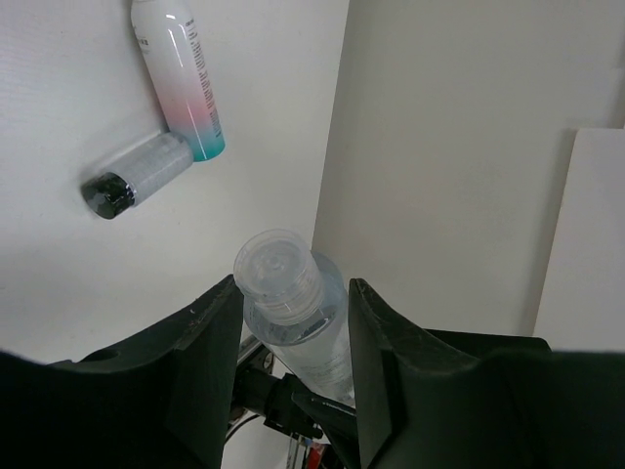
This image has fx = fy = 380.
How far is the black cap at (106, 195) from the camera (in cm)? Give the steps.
Real size ≈ 3.3 cm
Edges: (89, 207), (126, 183)
Apparent size = √((126 − 89)² + (207 − 183)²) = 44 px
Distance from the camera = focal length × real size ÷ apparent size = 380 × 3.3 ÷ 44 = 28.5 cm
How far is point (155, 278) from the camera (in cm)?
37.4
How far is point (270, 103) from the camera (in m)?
0.49
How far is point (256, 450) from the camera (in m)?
0.77
